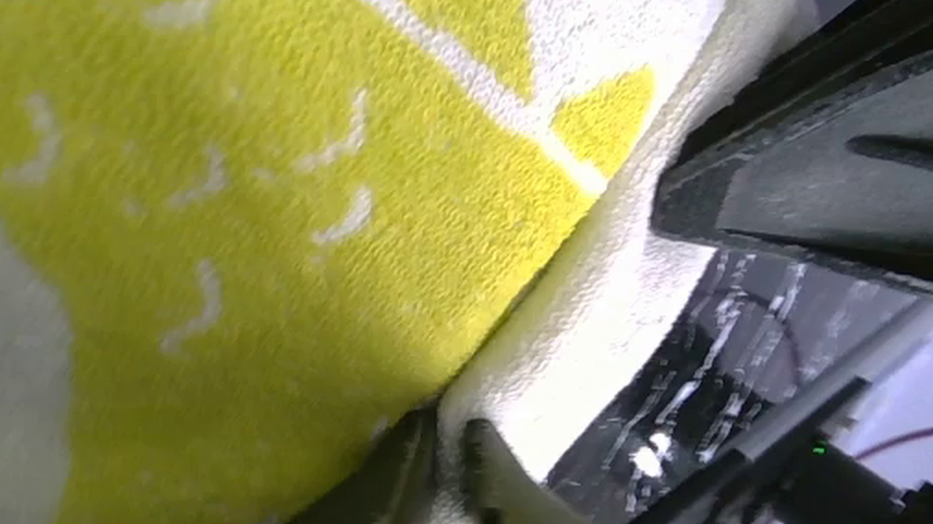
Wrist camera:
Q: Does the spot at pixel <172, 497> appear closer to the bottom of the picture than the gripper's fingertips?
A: Yes.
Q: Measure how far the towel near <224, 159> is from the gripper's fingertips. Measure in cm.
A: The distance separating the towel near <224, 159> from the fingertips is 8.3 cm.
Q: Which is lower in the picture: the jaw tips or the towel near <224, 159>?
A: The jaw tips are lower in the picture.
